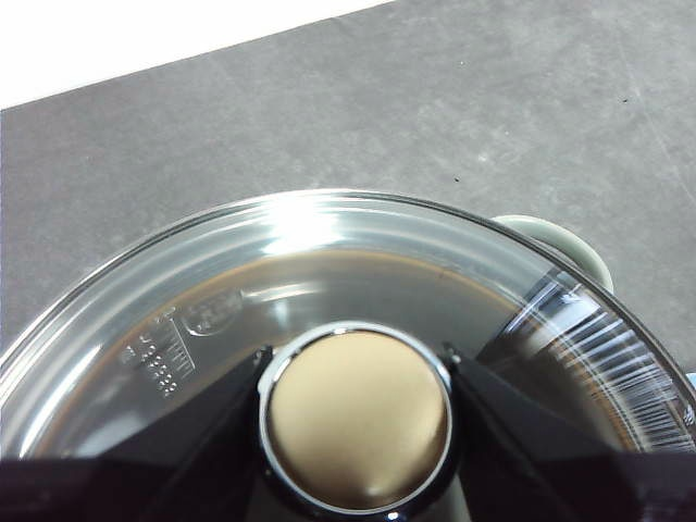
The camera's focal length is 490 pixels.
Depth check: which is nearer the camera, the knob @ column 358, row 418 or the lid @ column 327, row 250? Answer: The knob
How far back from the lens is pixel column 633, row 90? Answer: 52.4 centimeters
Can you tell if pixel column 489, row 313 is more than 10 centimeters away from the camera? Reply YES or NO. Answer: YES
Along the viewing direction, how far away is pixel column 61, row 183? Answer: 42.4 centimeters
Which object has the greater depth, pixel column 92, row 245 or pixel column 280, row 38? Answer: Pixel column 280, row 38
